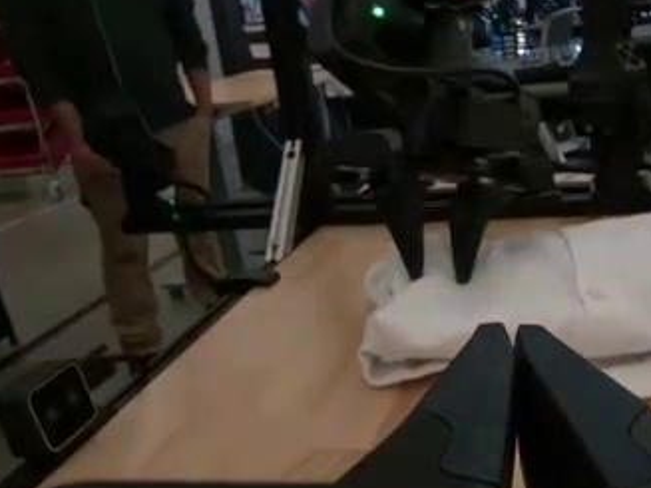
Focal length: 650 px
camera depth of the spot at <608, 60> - 62 centimeters.
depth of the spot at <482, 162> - 49 centimeters.
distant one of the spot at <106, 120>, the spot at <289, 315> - The spot at <106, 120>.
